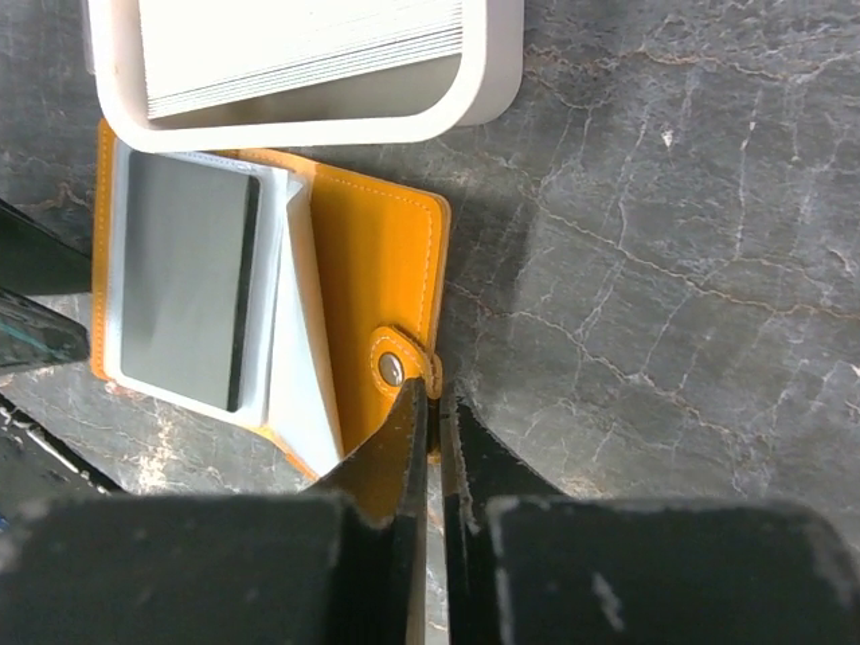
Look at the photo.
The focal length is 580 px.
> In this photo, with respect to the small metal stud, does the grey card appear left or right?
left
> If the robot picked up the small metal stud and carried it over to the grey card, would it move up or down in the image?
up
